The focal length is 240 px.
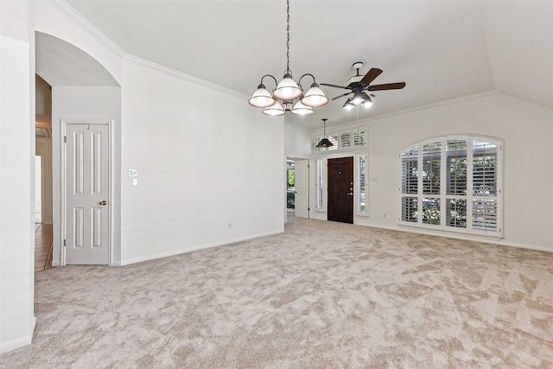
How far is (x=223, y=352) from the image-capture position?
1.78 meters

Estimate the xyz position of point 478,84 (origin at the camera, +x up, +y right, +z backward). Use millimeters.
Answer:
(1888, 3801, -4562)

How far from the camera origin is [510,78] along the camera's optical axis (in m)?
3.97

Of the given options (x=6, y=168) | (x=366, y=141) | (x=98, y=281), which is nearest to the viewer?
(x=6, y=168)

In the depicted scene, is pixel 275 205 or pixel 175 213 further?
pixel 275 205

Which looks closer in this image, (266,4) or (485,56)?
(266,4)

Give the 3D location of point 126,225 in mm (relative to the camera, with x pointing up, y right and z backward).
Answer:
(-625, -2260, -3650)

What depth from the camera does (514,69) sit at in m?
3.61

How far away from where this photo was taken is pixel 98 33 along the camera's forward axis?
3014 millimetres

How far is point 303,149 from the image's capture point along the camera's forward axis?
825cm

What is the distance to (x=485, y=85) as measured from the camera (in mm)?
4598

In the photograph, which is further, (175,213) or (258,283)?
(175,213)

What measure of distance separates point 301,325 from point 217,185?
319 cm

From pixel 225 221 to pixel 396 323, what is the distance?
345 cm

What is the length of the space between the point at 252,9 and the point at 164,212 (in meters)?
3.17

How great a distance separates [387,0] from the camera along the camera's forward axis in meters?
2.46

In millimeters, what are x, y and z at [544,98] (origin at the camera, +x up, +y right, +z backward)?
(1440, 4470, -4035)

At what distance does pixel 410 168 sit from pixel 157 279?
6018 mm

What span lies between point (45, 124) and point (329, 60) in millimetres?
6720

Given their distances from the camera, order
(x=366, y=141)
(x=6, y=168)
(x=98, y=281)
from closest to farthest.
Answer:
(x=6, y=168)
(x=98, y=281)
(x=366, y=141)

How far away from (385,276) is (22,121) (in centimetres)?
401

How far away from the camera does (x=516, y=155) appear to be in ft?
15.5

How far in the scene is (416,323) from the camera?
7.02 ft
